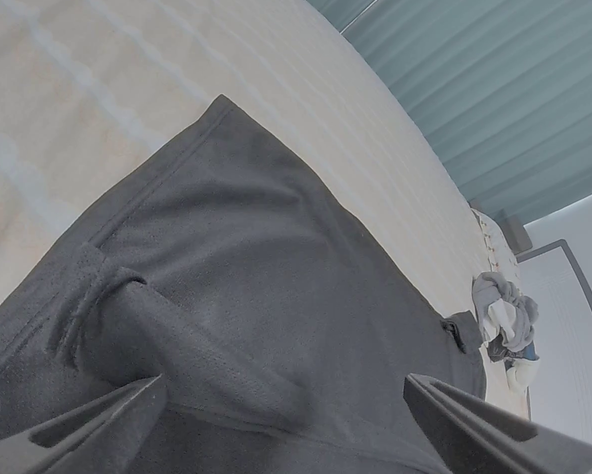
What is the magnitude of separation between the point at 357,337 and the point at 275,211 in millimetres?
121

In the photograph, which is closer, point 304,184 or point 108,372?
point 108,372

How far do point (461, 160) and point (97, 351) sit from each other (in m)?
1.887

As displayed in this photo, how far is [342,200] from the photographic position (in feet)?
0.942

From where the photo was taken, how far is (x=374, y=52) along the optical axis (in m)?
1.268

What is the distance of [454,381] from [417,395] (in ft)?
1.099

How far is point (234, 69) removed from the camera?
25.7cm

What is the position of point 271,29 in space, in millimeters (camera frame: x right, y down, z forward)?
(-40, -379, 402)

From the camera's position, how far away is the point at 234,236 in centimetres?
15.9

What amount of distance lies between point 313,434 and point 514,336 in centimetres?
60.5

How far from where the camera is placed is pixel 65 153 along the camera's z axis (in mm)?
109

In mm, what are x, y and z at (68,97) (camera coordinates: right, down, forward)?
(-142, -92, 119)

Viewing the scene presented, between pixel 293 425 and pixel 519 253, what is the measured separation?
72.79 inches

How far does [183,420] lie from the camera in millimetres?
95

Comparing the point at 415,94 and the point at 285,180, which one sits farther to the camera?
the point at 415,94

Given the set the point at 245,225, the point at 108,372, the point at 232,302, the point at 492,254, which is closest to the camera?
the point at 108,372

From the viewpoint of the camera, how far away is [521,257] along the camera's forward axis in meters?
1.329

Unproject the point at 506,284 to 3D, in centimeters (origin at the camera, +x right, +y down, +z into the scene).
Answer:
(56.1, 11.7, 57.2)

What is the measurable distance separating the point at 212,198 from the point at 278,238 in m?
0.054

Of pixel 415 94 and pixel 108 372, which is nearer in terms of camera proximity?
pixel 108 372

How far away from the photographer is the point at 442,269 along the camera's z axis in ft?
1.490

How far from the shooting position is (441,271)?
445 millimetres

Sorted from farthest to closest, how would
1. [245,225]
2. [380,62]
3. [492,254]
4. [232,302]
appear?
[380,62] → [492,254] → [245,225] → [232,302]
